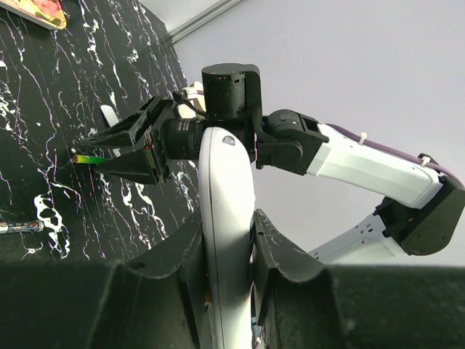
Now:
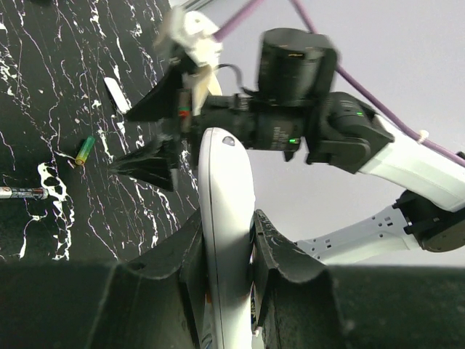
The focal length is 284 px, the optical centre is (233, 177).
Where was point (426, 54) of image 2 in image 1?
[414, 73]
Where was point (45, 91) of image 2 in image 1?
[42, 123]
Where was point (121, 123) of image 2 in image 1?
[117, 150]
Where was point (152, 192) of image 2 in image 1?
[148, 216]
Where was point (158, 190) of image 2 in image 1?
[154, 214]
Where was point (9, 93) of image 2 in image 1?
[8, 128]
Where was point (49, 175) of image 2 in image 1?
[45, 207]
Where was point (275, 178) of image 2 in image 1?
[271, 195]
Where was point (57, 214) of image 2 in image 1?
[53, 246]
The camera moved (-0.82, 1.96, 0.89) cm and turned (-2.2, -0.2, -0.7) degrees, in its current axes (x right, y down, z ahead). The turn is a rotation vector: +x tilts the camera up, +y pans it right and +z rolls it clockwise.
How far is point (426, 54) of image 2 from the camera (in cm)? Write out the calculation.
Match in image 1: (414, 73)
Lens distortion: small
Corrected for the turn = (414, 73) rotated by (2.2, 0.2, 0.7) degrees = (419, 62)
Parallax in y = 62 - 54 = 8 px, too small to triangulate
Depth by eye ~ 71.6 cm
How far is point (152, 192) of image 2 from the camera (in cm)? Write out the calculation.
Match in image 1: (148, 216)
Lens distortion: small
Corrected for the turn = (148, 216) rotated by (2.2, 0.2, 0.7) degrees = (149, 204)
Parallax in y = 204 - 192 = 12 px
Pixels from centre = 204 - 177 = 27 px
Depth = (focal length * move down - pixels from centre * move ahead) / parallax = (284 * 1.96 - 27 * 0.89) / 12 = (556.64 - 24.03) / 12 = 532.61 / 12 = 44.4 cm
